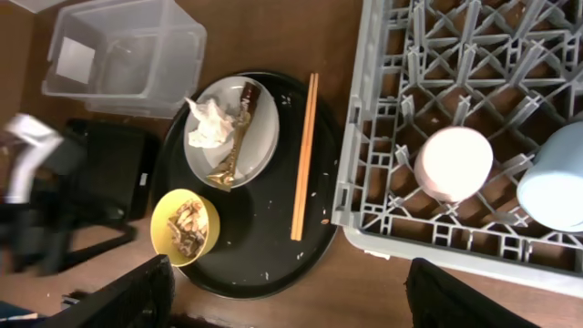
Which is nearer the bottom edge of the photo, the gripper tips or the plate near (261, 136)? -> The gripper tips.
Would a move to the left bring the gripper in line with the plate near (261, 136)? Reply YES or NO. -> YES.
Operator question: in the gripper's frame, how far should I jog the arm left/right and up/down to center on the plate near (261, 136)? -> 1.8 in left, then 3.5 in down.
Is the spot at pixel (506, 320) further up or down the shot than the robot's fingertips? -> Down.
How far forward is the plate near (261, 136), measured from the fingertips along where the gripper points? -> 15.0 in.
